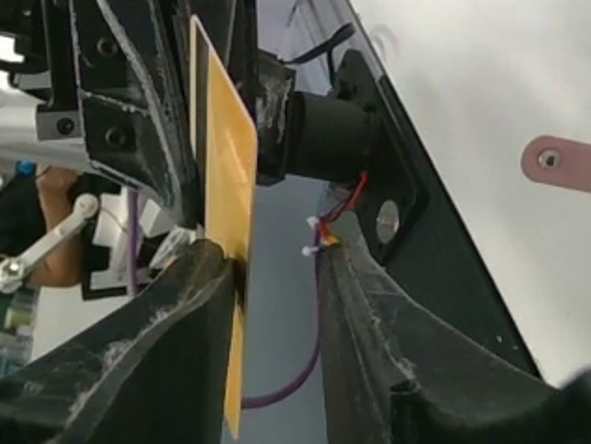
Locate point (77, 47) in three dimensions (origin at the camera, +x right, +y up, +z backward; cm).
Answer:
(-7.0, 5.6, -23.0)

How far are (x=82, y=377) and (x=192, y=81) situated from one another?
10.5 centimetres

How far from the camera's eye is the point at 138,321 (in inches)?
3.73

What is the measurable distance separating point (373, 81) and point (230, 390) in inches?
16.13

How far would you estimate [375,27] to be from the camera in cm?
57.9

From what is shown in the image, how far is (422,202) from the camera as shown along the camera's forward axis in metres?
0.463

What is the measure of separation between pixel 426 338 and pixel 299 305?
0.545 metres

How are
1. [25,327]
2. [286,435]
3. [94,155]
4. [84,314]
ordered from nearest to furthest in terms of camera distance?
1. [94,155]
2. [286,435]
3. [84,314]
4. [25,327]

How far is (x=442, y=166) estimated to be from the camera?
1.484 ft

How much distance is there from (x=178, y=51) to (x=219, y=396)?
0.103 meters

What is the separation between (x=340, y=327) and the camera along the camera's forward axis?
0.371 ft

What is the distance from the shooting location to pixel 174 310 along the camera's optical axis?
0.326 feet

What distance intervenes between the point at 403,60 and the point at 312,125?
0.084 m

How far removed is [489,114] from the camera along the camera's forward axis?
0.412 metres

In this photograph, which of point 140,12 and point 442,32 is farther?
point 442,32

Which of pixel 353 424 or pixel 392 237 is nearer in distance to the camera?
pixel 353 424

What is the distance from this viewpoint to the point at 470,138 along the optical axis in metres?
0.426

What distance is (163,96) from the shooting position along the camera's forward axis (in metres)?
0.188

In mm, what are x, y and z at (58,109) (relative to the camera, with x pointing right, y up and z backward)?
(-82, 39, -250)

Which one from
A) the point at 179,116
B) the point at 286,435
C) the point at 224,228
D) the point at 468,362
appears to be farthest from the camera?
the point at 286,435

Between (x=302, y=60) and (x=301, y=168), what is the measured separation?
17.4cm

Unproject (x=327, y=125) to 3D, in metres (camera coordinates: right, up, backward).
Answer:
(0.022, 0.068, -0.514)

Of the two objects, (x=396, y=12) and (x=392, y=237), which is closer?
(x=392, y=237)
